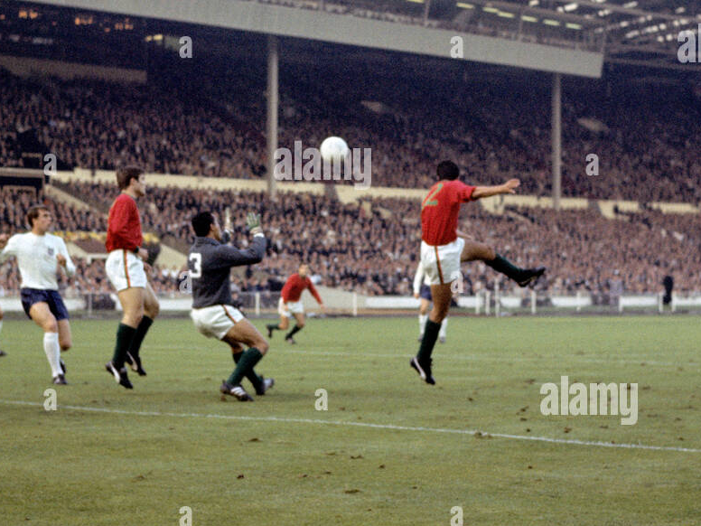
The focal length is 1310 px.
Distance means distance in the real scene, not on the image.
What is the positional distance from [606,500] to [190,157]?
179 ft

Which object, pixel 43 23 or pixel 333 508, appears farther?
pixel 43 23

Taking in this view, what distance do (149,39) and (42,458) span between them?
57650 millimetres

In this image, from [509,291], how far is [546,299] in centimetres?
166

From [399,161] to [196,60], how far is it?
1200 cm

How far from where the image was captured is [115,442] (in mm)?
10532

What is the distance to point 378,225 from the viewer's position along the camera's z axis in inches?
2407

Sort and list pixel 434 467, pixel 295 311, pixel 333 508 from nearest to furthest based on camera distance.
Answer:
pixel 333 508, pixel 434 467, pixel 295 311

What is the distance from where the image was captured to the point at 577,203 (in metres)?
74.3

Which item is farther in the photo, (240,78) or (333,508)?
(240,78)

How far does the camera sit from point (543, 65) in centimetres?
6942

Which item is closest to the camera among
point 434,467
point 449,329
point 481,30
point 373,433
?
point 434,467

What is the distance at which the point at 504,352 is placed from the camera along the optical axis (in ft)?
80.6

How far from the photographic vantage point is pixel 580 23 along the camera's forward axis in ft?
236

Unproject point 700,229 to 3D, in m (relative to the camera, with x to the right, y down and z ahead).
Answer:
(20.06, -1.95, 75.25)

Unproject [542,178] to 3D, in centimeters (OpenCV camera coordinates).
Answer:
(1079, -475, 7349)

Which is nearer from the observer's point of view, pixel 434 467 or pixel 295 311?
pixel 434 467

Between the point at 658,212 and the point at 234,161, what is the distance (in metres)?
27.0

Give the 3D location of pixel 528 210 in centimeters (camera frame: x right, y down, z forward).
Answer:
(941, -281, 6935)

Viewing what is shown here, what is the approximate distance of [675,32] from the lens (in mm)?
76548

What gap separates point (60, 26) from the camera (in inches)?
2421

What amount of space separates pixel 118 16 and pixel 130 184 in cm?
4761

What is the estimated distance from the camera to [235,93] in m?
67.9
